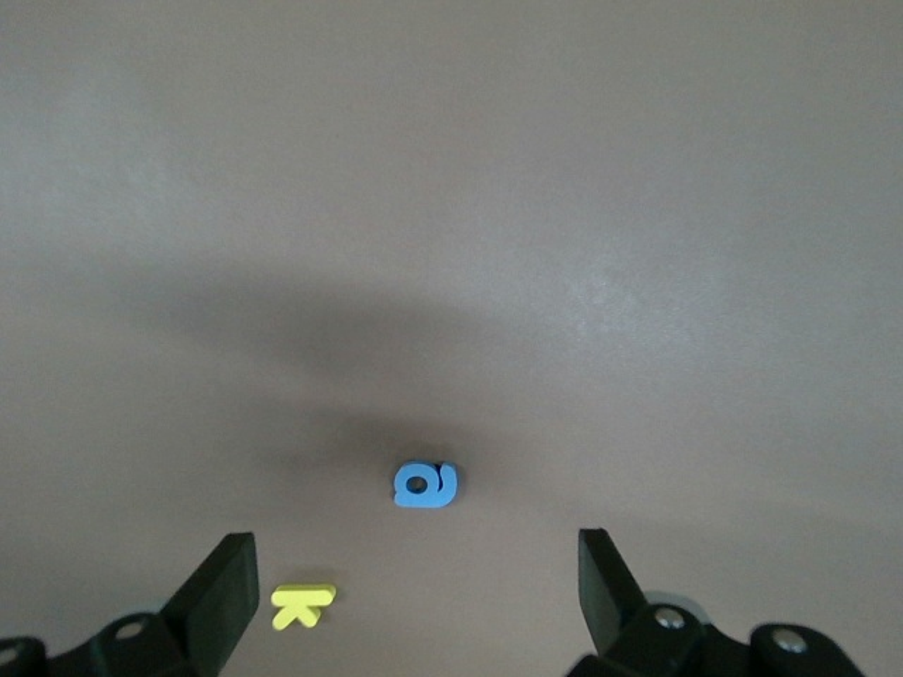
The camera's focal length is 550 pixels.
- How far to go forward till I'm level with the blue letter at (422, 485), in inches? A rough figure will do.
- 5 inches
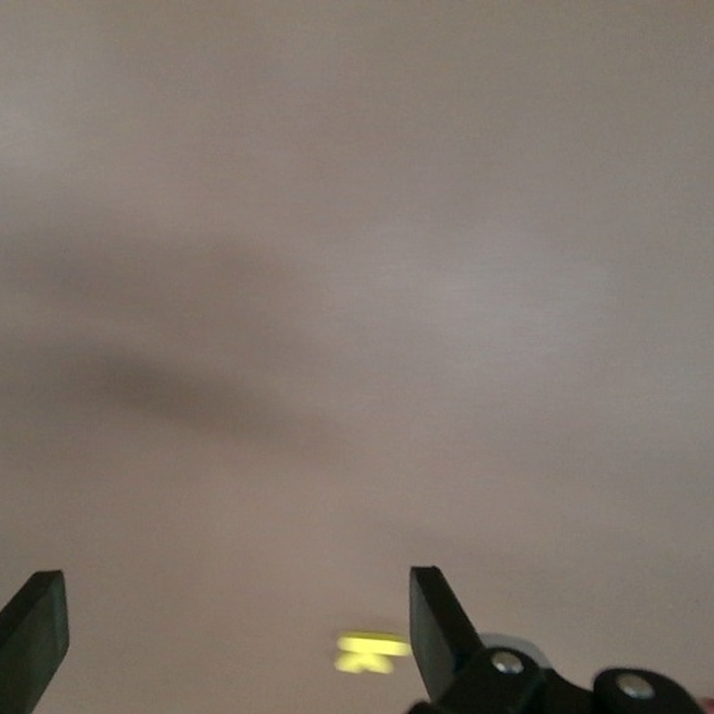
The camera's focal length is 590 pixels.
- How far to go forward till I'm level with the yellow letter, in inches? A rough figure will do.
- 6 inches
